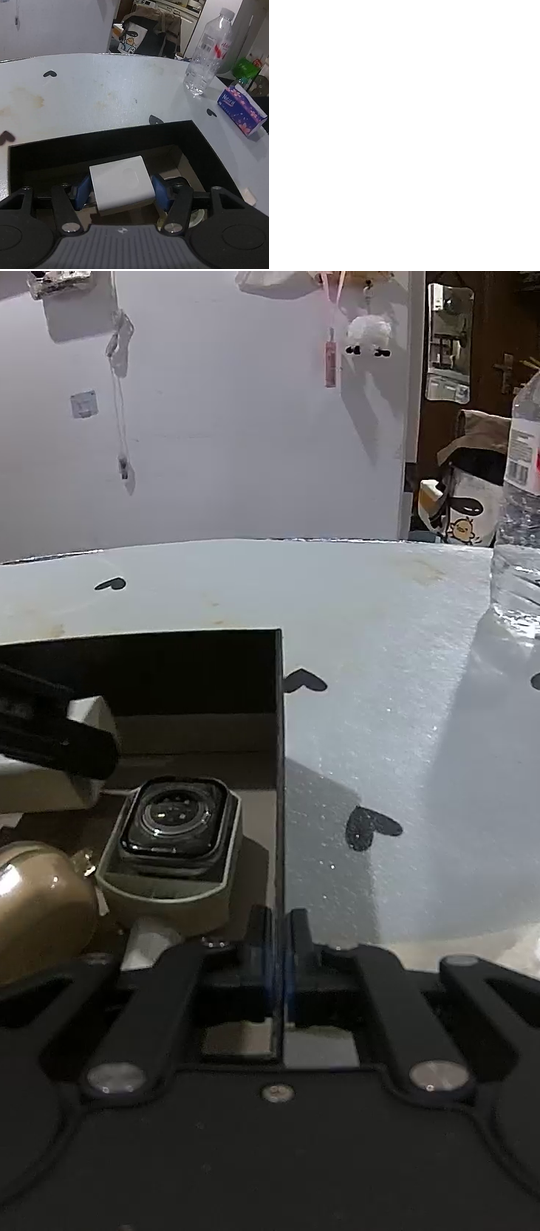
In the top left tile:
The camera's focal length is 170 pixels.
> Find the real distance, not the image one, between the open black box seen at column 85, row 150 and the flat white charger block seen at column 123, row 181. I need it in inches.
Approx. 2.2 inches
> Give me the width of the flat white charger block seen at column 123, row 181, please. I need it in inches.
Approx. 1.7 inches
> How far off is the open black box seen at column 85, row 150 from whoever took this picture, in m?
Approx. 0.163 metres
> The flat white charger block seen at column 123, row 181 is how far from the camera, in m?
Approx. 0.125 metres
